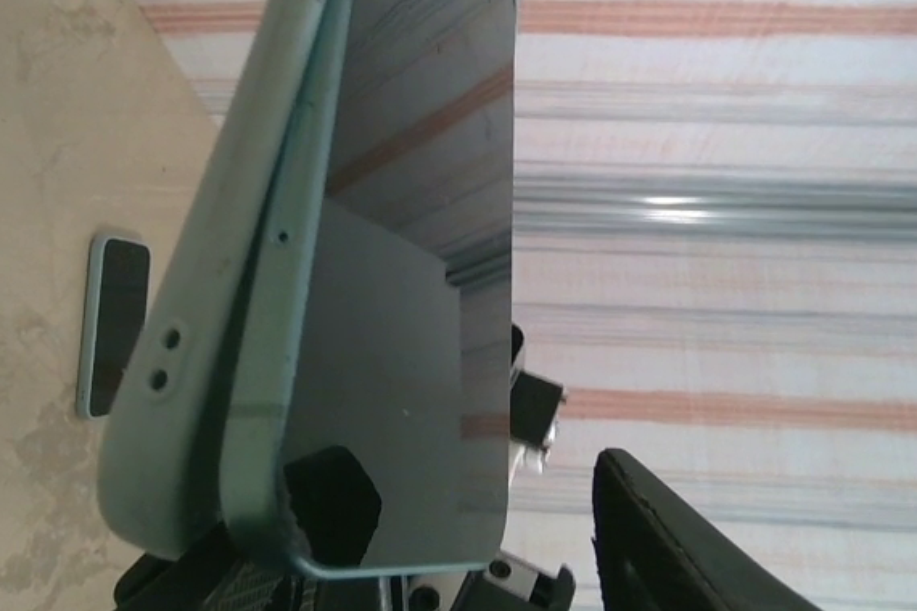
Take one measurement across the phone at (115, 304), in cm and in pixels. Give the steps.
Real size ~ 14.8 cm
Edges: (105, 415), (122, 237)
Size in pixels = sqrt((122 - 105)**2 + (415 - 237)**2) = 179 px
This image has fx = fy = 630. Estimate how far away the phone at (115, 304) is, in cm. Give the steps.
Depth = focal length * real size / size in pixels = 630 * 14.8 / 179 = 52.1 cm
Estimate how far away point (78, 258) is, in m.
0.49
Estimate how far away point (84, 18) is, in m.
0.48
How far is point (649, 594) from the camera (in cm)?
8.2
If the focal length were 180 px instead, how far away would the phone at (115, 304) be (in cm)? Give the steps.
Depth = focal length * real size / size in pixels = 180 * 14.8 / 179 = 14.9 cm
